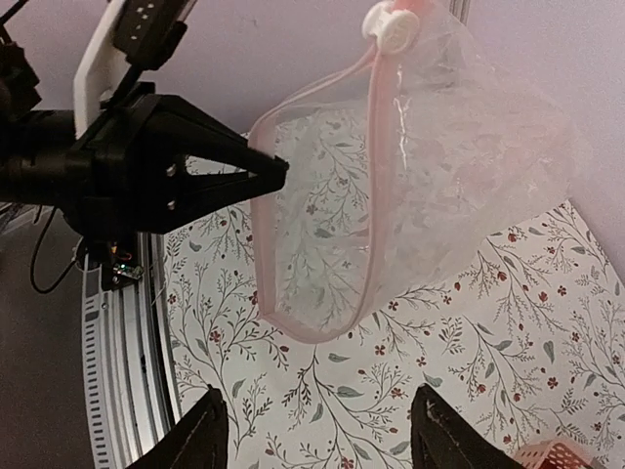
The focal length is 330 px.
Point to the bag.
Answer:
[431,187]

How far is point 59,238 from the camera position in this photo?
21.02 inches

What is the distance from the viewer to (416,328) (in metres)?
0.40

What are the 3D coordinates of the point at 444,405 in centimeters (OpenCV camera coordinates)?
(3.5, 4.6, 7.5)

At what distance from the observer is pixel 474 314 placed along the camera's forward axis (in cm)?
40.2

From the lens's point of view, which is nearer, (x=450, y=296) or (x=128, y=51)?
(x=128, y=51)

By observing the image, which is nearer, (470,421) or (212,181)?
(212,181)

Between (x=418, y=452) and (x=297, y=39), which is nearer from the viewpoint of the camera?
(x=418, y=452)

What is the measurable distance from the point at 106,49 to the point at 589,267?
63.3 centimetres

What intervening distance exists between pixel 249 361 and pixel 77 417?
290mm

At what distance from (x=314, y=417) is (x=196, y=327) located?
0.20m

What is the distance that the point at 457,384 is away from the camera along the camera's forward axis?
355mm

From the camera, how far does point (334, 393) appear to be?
36.6 centimetres

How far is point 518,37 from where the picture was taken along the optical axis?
0.47 meters

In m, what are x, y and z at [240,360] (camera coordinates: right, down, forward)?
(-0.094, 0.163, 0.397)

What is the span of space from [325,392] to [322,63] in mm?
589

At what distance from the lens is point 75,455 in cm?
31.6

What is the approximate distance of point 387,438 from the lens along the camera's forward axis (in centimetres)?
33.0
